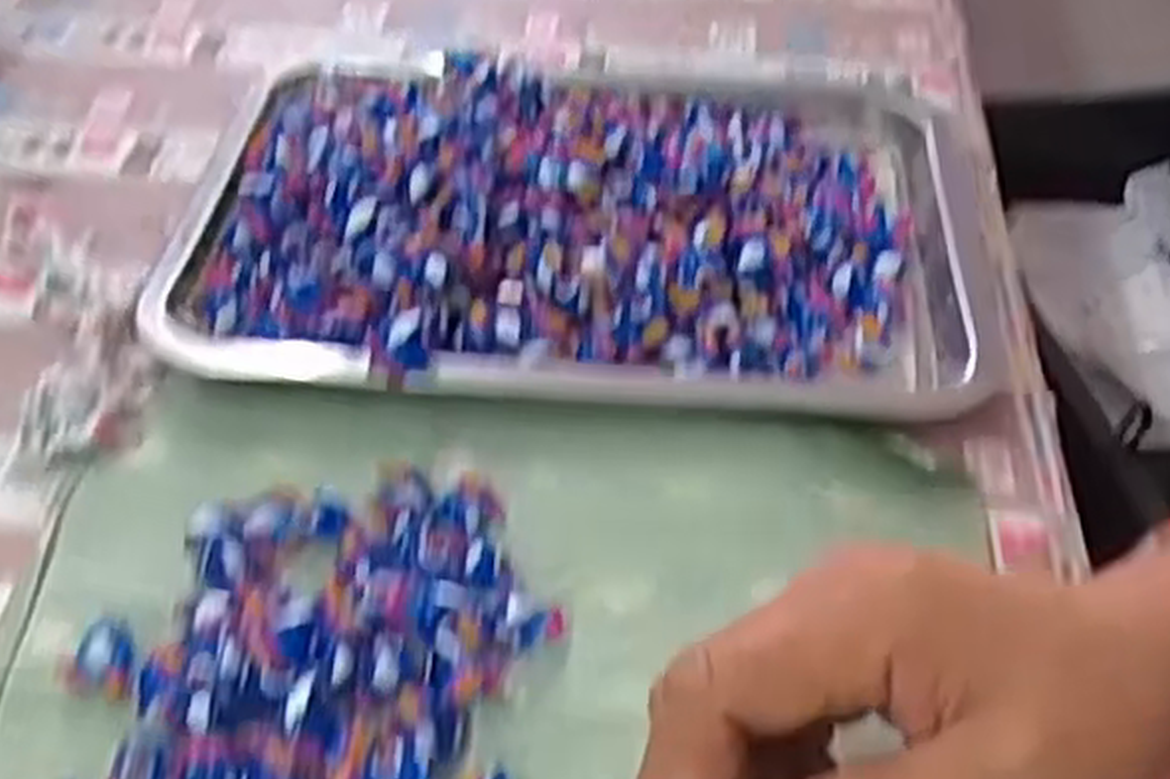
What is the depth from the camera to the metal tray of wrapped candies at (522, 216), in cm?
50.9
